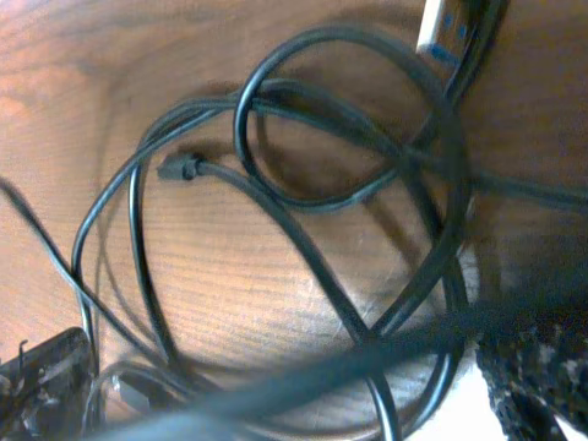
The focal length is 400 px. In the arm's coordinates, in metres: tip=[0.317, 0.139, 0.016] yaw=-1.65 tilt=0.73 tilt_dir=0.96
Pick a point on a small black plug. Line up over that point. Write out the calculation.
Small black plug: at (183, 165)
Going straight down, the gripper lands at: (343, 329)
Offset right in the image ≈ -0.068 m
Offset up in the image ≈ 0.050 m
Image right, in the arm's axes = (cos(yaw), sin(yaw)) = (cos(-1.65), sin(-1.65)) = (-0.079, -0.997)
Image up, in the arm's axes = (-sin(yaw), cos(yaw)) = (0.997, -0.079)
Move = offset right * image right + offset up * image up = -0.068 * (-0.079, -0.997) + 0.050 * (0.997, -0.079) = (0.055, 0.064) m
Goal = tip + move = (0.317, 0.139) + (0.055, 0.064) = (0.372, 0.203) m
Length of the move = sqrt(0.055^2 + 0.064^2) = 0.084 m
Already lined up (within 0.02 m)? 0.084 >= 0.02, so no
